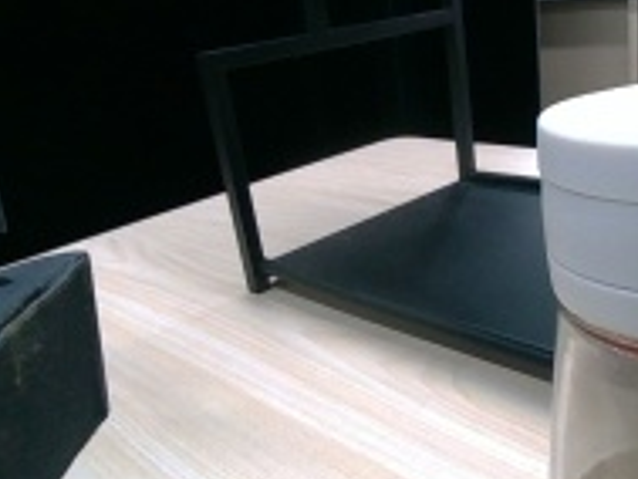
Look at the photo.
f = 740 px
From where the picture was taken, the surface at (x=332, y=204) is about 53.6 cm away.
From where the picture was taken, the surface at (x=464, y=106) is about 48.1 cm away.
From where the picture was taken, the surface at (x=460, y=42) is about 46.2 cm away.
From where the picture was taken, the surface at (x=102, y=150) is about 137.4 cm away.
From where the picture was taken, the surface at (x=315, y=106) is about 164.4 cm away.
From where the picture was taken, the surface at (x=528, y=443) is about 24.0 cm away.
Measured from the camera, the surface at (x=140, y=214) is 144.3 cm away.
